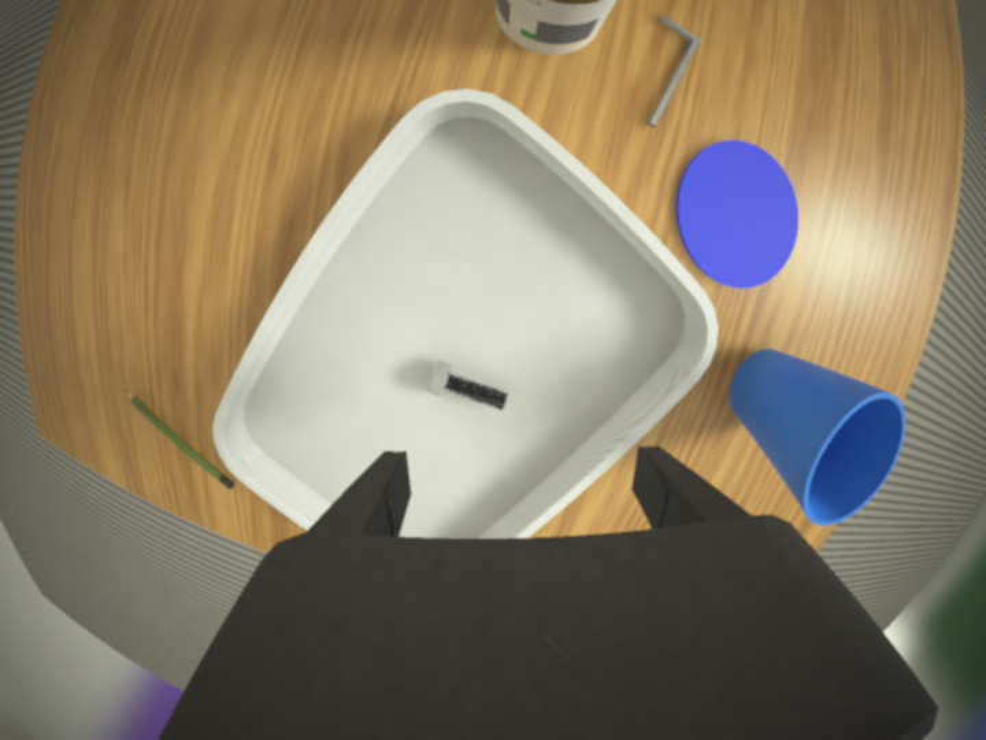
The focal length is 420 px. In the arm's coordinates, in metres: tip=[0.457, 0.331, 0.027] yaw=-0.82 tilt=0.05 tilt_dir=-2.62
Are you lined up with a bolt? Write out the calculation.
Bolt: pixel (464, 387)
Spot straight below the gripper: (511, 358)
Error right in the picture ≈ -0.028 m
Error up in the picture ≈ -0.012 m
Picture right, in the arm's axes = (cos(yaw), sin(yaw)) = (cos(-0.82), sin(-0.82)) = (0.682, -0.731)
Picture up, in the arm's axes = (-sin(yaw), cos(yaw)) = (0.731, 0.682)
Move = error right * picture right + error up * picture up = -0.028 * (0.682, -0.731) + (-0.012) * (0.731, 0.682) = (-0.028, 0.012) m
New position = tip + move = (0.457, 0.331) + (-0.028, 0.012) = (0.429, 0.343) m
Length of the move = sqrt((-0.028)^2 + 0.012^2) = 0.030 m
Lined up (within 0.02 m)? 0.030 >= 0.02, so no
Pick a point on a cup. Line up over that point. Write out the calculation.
Cup: pixel (804, 424)
Spot straight below the gripper: (511, 358)
Error right in the picture ≈ 0.145 m
Error up in the picture ≈ -0.007 m
Picture right, in the arm's axes = (cos(yaw), sin(yaw)) = (cos(-0.82), sin(-0.82)) = (0.682, -0.731)
Picture up, in the arm's axes = (-sin(yaw), cos(yaw)) = (0.731, 0.682)
Move = error right * picture right + error up * picture up = 0.145 * (0.682, -0.731) + (-0.007) * (0.731, 0.682) = (0.094, -0.111) m
New position = tip + move = (0.457, 0.331) + (0.094, -0.111) = (0.551, 0.220) m
Length of the move = sqrt(0.094^2 + (-0.111)^2) = 0.145 m
Lined up already (within 0.02 m)? 0.145 >= 0.02, so no
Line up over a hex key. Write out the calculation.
Hex key: pixel (677, 71)
Spot straight below the gripper: (511, 358)
Error right in the picture ≈ 0.098 m
Error up in the picture ≈ 0.177 m
Picture right, in the arm's axes = (cos(yaw), sin(yaw)) = (cos(-0.82), sin(-0.82)) = (0.682, -0.731)
Picture up, in the arm's axes = (-sin(yaw), cos(yaw)) = (0.731, 0.682)
Move = error right * picture right + error up * picture up = 0.098 * (0.682, -0.731) + 0.177 * (0.731, 0.682) = (0.196, 0.049) m
New position = tip + move = (0.457, 0.331) + (0.196, 0.049) = (0.653, 0.380) m
Length of the move = sqrt(0.196^2 + 0.049^2) = 0.202 m
Lined up already (within 0.02 m)? 0.202 >= 0.02, so no
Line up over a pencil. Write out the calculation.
Pencil: pixel (180, 441)
Spot straight below the gripper: (511, 358)
Error right in the picture ≈ -0.267 m
Error up in the picture ≈ -0.065 m
Picture right, in the arm's axes = (cos(yaw), sin(yaw)) = (cos(-0.82), sin(-0.82)) = (0.682, -0.731)
Picture up, in the arm's axes = (-sin(yaw), cos(yaw)) = (0.731, 0.682)
Move = error right * picture right + error up * picture up = -0.267 * (0.682, -0.731) + (-0.065) * (0.731, 0.682) = (-0.230, 0.151) m
New position = tip + move = (0.457, 0.331) + (-0.230, 0.151) = (0.227, 0.482) m
Length of the move = sqrt((-0.230)^2 + 0.151^2) = 0.275 m
Lined up already (within 0.02 m)? 0.275 >= 0.02, so no
